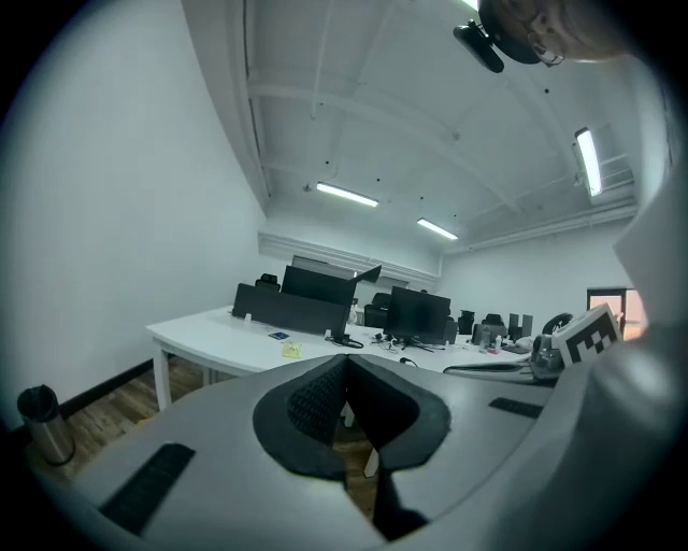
Compared with the yellow scrap located at column 291, row 350, is the surface at column 241, row 146 farther from the camera? (yes/no)
yes
Report the point-to-point distance between the surface at column 219, row 208 and the yellow scrap located at column 291, row 350. Report lengths in m.
~2.09 metres
How far apart are the surface at column 340, row 239 and the surface at column 348, row 372 in real space, point to point, in m?
~4.13 metres
Which is closer to the camera if you compare the surface at column 340, row 263 and the surface at column 219, row 208?
the surface at column 219, row 208
Let me know the depth of the surface at column 374, row 124. Report lengths in m.
~1.87 metres
